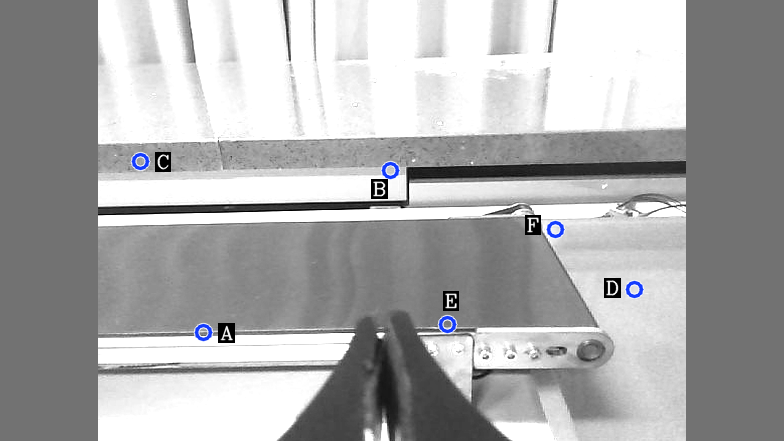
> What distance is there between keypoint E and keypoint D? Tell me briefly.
Close to 8.7 inches.
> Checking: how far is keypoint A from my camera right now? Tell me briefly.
Depth: 11.9 inches.
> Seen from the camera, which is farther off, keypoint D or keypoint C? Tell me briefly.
Looks like keypoint C.
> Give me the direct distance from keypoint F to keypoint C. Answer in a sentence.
It's about 18.5 inches.
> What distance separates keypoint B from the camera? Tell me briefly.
Roughly 23.3 inches from the viewpoint.
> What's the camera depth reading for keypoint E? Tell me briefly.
Estimated at 11.8 inches.
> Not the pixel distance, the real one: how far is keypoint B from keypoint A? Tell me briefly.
Somewhere around 13.2 inches.
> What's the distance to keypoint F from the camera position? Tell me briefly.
19.3 inches, roughly.
